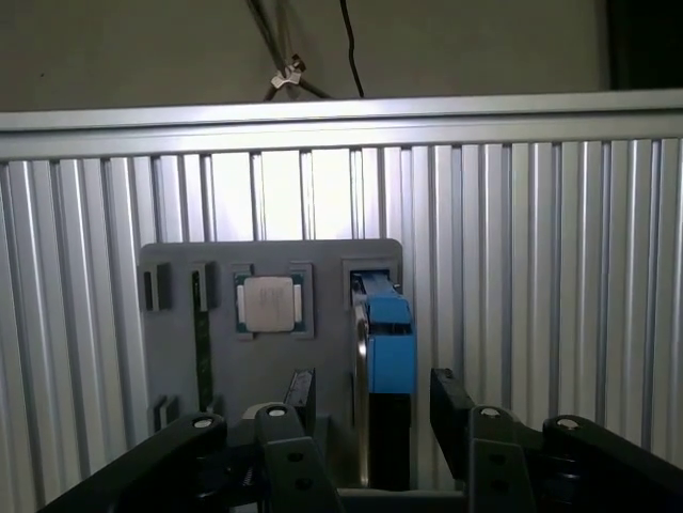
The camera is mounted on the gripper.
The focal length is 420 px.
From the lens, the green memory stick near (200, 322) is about 0.317m away.
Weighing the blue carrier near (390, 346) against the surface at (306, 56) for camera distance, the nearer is the blue carrier near (390, 346).
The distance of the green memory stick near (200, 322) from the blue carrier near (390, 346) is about 0.186m.
